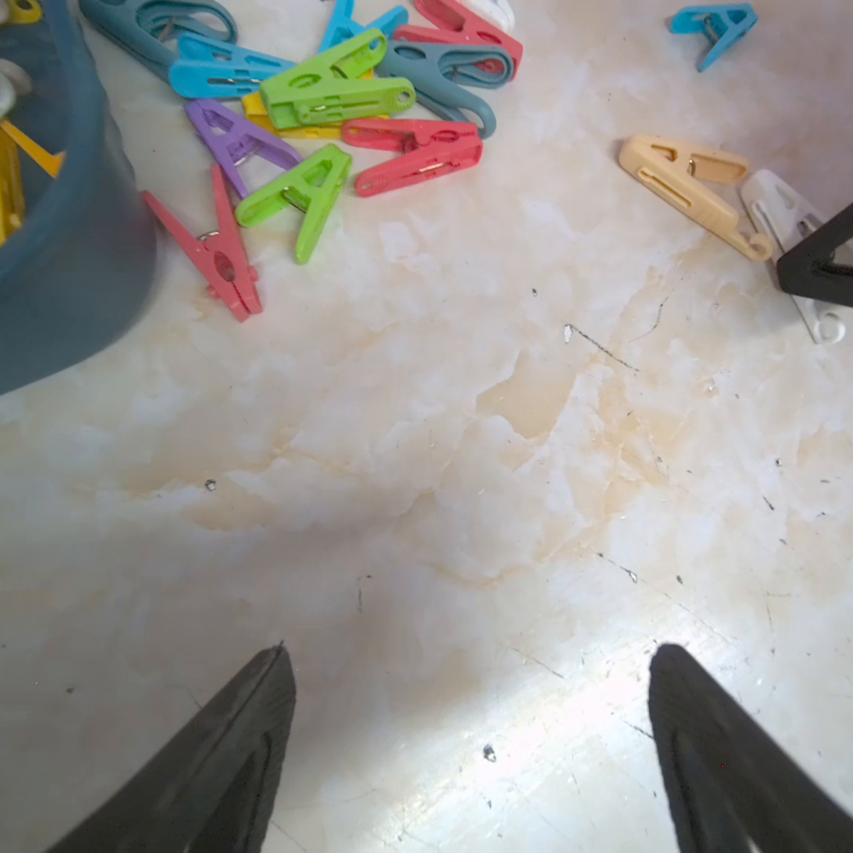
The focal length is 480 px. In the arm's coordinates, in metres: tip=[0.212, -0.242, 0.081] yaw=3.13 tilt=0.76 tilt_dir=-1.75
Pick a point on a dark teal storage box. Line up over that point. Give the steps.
Dark teal storage box: pixel (43, 300)
Where the gripper would land: (428, 631)
Gap right in the image: about -0.105 m
Gap up in the image: about 0.081 m
Image right, in the arm's axes = (cos(yaw), sin(yaw)) = (cos(3.13), sin(3.13)) = (-1.000, 0.012)
Image up, in the arm's axes = (-sin(yaw), cos(yaw)) = (-0.012, -1.000)
Move = gap right * image right + gap up * image up = -0.105 * (-1.000, 0.012) + 0.081 * (-0.012, -1.000) = (0.104, -0.082) m
New position = tip + move = (0.212, -0.242) + (0.104, -0.082) = (0.316, -0.324) m
Length of the move = sqrt(0.104^2 + (-0.082)^2) = 0.132 m
Lined up before moving (within 0.02 m)? 0.132 >= 0.02, so no
